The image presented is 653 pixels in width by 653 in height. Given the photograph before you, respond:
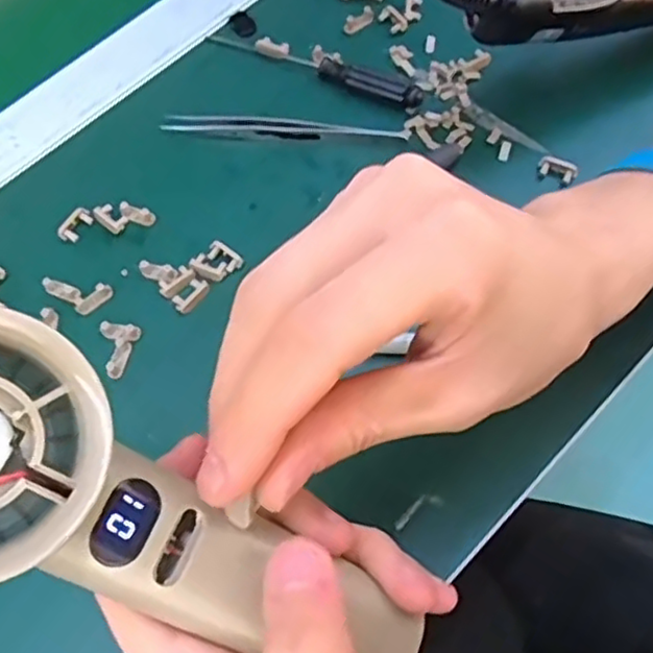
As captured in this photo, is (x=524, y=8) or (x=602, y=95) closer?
(x=524, y=8)

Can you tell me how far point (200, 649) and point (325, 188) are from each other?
0.244 meters

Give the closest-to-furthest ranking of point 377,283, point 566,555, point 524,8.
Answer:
point 377,283 < point 524,8 < point 566,555

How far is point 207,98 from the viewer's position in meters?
0.387

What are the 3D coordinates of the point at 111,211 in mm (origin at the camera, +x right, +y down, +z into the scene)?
(-111, -60, 356)

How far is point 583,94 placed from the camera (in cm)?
38.5

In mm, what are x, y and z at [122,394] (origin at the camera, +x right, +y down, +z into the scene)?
(-95, 32, 323)

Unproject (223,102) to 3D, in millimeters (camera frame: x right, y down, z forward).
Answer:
(-57, -125, 385)

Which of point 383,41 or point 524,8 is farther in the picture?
point 383,41

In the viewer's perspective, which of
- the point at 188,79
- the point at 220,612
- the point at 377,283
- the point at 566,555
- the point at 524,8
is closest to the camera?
the point at 377,283

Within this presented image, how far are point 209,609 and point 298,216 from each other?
0.223 m

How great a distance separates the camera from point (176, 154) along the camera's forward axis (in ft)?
1.214

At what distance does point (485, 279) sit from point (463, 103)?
0.825 ft

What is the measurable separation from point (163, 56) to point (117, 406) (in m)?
0.210

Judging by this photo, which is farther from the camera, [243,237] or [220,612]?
[243,237]

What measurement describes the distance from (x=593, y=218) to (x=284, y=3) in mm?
269

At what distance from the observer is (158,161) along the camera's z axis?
36.9cm

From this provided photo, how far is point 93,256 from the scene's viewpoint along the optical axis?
0.351 metres

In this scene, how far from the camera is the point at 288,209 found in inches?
14.11

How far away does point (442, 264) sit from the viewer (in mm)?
151

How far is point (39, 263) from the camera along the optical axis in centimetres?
34.7

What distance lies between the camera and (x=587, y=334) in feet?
0.676

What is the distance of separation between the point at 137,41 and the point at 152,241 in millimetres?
142
